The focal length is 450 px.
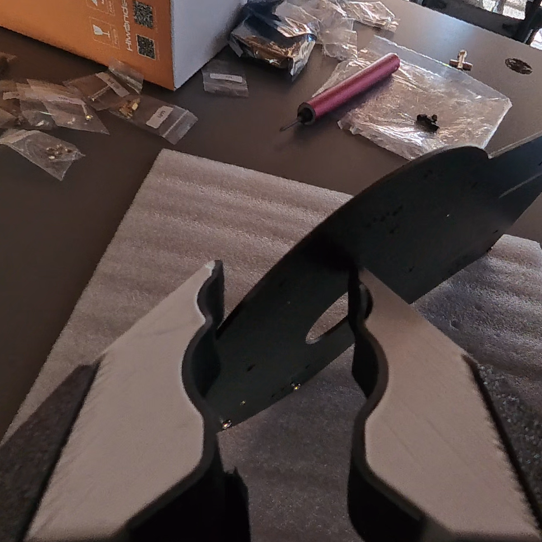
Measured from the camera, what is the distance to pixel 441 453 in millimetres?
70

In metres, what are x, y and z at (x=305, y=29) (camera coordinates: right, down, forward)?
(0.039, -0.244, 0.491)

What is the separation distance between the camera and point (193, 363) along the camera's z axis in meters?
0.095

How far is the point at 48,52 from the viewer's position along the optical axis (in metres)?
0.429

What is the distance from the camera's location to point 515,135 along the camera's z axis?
18.50 inches

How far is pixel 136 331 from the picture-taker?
103mm

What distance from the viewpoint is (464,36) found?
0.609 metres

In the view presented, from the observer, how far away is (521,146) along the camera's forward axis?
176 millimetres

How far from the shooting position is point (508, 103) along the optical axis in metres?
0.499

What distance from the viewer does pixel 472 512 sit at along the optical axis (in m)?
0.061
